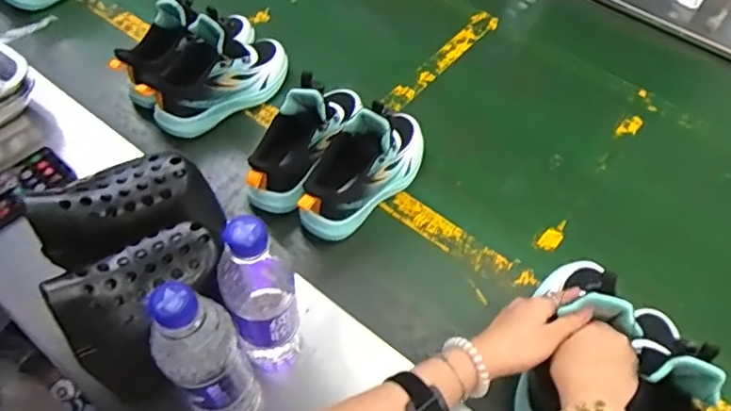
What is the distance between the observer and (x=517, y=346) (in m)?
0.51

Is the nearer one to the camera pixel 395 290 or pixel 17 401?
pixel 395 290

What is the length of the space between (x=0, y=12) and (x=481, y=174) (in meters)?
0.87

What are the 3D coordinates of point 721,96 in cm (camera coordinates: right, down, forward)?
(60.9, -18.6, 92.2)

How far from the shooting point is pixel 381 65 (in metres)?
0.93

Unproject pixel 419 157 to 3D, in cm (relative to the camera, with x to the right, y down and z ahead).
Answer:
(7.5, -6.6, 74.3)

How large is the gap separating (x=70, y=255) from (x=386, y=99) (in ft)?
1.64

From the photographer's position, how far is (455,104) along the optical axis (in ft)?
2.74

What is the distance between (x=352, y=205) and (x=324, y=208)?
3.7 centimetres

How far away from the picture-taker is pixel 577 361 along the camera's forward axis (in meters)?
0.49

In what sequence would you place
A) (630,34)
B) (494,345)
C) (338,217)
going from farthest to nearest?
1. (630,34)
2. (338,217)
3. (494,345)

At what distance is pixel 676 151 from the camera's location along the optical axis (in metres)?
0.80

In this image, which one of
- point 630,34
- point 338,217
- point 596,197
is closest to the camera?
point 338,217

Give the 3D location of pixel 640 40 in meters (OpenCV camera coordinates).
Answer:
(0.513, -0.309, 1.006)

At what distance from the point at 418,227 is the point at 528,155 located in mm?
214

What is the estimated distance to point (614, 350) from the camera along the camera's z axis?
49.8cm

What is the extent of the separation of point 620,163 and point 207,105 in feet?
1.96

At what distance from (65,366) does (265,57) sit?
1.581 ft

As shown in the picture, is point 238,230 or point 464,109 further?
point 464,109

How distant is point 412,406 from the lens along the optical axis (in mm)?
455

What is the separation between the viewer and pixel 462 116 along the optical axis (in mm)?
823

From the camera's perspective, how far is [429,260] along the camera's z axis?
0.68 metres

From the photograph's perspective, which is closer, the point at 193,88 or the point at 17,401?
the point at 193,88
